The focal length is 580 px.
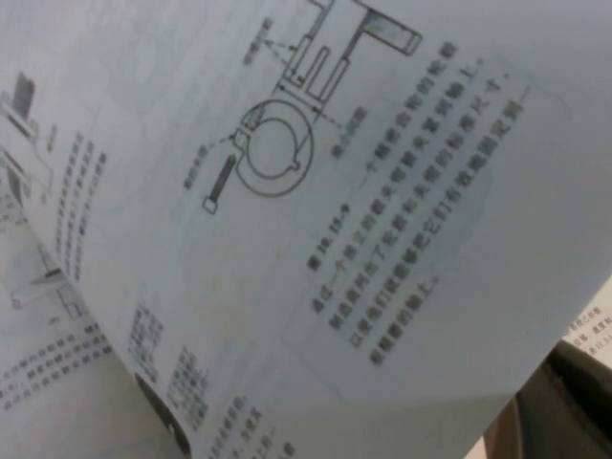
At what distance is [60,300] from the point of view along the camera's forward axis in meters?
0.21

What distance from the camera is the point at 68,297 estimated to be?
0.695 feet

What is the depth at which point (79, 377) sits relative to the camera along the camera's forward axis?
0.635ft

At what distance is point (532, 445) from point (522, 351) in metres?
0.02

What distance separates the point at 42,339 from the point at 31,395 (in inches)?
0.78

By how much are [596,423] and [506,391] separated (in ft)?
0.04

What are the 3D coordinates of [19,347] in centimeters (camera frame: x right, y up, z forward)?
(-9.7, -3.8, 20.1)

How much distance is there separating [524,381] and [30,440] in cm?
15.7

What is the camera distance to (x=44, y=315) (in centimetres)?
20.7

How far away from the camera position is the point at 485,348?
92 millimetres

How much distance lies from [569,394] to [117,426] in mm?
142

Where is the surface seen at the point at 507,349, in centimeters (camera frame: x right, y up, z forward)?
(3.2, -1.8, 9.1)

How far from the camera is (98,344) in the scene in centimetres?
20.1

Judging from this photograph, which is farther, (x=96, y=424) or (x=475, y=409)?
(x=96, y=424)

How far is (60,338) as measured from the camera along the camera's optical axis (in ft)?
0.66

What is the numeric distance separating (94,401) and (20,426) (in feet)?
0.08

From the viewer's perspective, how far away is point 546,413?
3.26 inches

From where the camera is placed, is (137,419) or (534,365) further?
(137,419)

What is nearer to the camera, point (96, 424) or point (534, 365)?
point (534, 365)

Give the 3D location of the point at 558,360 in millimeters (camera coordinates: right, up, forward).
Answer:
(43, -21, 97)

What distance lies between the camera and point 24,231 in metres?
0.23
